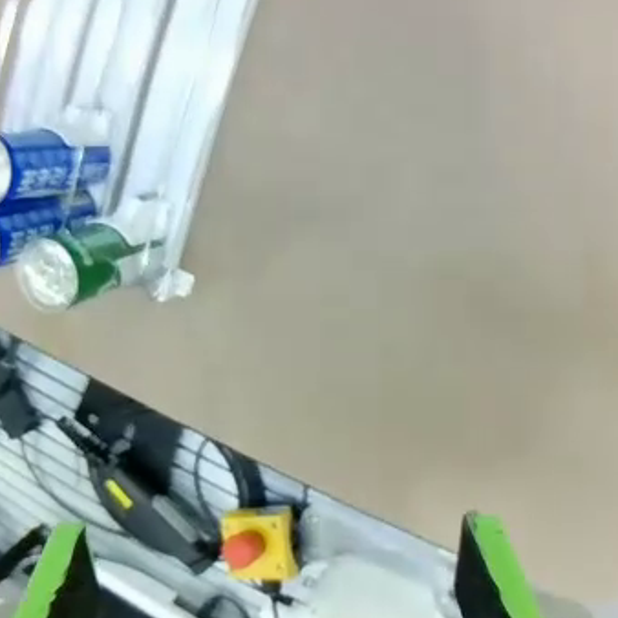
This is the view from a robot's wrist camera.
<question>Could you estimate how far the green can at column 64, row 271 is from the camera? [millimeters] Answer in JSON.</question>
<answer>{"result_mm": 426}</answer>
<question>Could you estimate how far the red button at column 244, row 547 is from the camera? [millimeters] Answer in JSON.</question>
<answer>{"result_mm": 678}</answer>
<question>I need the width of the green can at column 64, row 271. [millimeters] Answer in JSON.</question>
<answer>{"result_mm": 47}</answer>
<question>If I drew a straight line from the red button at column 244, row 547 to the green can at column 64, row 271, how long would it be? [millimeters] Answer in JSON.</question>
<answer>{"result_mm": 383}</answer>
